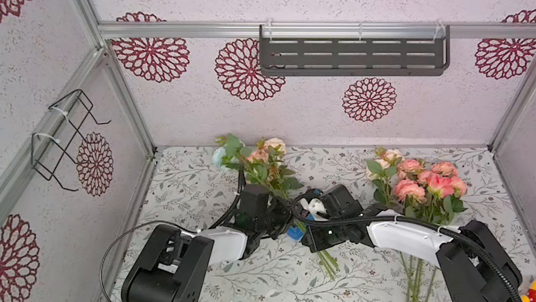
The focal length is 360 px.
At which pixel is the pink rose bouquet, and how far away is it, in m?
(411, 184), 1.062 m
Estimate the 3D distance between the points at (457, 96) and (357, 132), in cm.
32.9
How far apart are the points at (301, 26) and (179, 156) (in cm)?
59.6
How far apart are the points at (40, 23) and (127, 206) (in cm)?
56.0
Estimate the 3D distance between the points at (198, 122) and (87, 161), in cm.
36.3
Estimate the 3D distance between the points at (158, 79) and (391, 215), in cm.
80.0
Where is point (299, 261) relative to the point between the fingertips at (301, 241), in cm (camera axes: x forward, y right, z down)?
2.9, -0.6, 6.0
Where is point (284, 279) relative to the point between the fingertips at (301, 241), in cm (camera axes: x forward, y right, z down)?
-0.3, -4.4, 9.7
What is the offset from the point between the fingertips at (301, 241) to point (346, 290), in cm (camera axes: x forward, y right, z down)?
-2.7, 11.4, 12.0
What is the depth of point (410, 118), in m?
1.206
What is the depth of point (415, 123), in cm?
121.7
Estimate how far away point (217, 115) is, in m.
1.174
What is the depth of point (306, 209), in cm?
89.0
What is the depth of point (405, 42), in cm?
95.9
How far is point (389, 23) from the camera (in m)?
0.950
